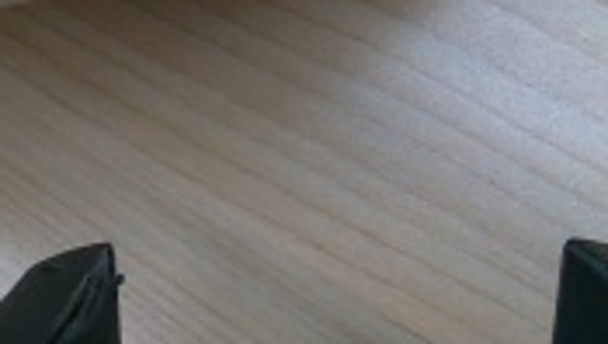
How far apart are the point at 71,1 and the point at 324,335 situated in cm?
8.5

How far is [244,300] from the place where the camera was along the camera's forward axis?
144 mm

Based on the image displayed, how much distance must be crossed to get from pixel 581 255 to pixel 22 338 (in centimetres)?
6.6

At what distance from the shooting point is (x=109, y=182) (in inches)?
5.87

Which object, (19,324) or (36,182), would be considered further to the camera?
(36,182)

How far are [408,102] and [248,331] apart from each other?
55mm

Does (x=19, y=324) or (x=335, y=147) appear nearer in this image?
(x=19, y=324)

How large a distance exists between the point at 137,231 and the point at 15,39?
0.048 metres

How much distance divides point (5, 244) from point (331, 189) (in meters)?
0.065

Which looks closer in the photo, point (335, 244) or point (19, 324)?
point (19, 324)

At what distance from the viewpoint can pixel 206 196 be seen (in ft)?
0.487

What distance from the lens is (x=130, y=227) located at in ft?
0.483

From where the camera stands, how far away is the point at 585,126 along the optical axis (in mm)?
150

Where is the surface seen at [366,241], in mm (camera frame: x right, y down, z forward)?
(12, 14, 146)

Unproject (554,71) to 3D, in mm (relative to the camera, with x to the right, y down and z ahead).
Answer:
(49, -20, 153)

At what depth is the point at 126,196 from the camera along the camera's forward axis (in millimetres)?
149

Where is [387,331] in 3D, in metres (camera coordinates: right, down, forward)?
(0.016, 0.031, 0.143)

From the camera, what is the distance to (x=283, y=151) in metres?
0.150

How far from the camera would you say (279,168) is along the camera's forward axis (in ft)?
0.490

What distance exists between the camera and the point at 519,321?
0.143 metres
